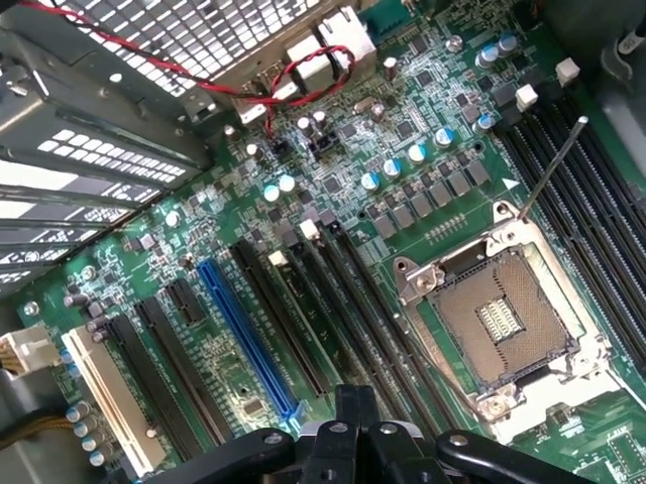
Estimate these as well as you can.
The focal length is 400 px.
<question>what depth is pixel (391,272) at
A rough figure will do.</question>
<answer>20 cm</answer>
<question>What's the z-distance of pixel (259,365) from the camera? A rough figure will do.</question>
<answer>20 cm</answer>
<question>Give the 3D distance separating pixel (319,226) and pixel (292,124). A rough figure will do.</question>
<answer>6 cm</answer>
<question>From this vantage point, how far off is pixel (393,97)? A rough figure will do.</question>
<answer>20 cm</answer>
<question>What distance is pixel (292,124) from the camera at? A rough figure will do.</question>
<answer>21 cm</answer>
